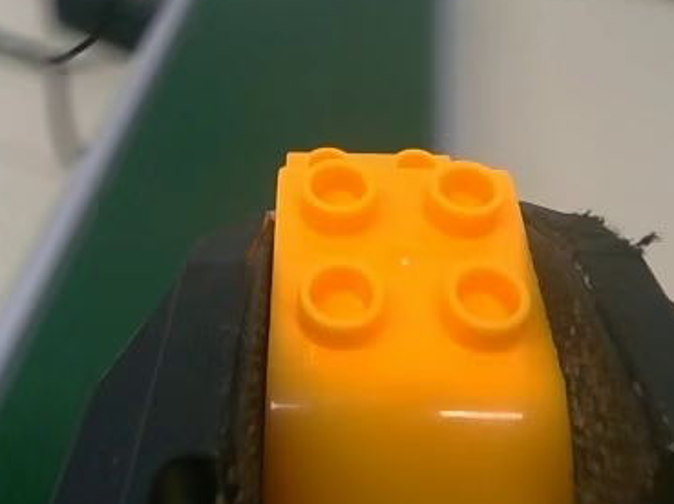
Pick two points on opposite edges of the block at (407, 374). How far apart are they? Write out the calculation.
Physical span ≈ 3.0 cm
Edge pixels: (269, 374), (561, 374)
Apparent span = 561 - 269 = 292 px
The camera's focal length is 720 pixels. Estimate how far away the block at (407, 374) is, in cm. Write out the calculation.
Depth = focal length * physical span / apparent span = 720 * 3.0 / 292 = 7.4 cm
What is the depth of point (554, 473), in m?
0.07
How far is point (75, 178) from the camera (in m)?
0.19
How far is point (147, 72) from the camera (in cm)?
23.3
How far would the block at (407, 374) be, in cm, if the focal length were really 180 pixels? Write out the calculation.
Depth = focal length * physical span / apparent span = 180 * 3.0 / 292 = 1.8 cm
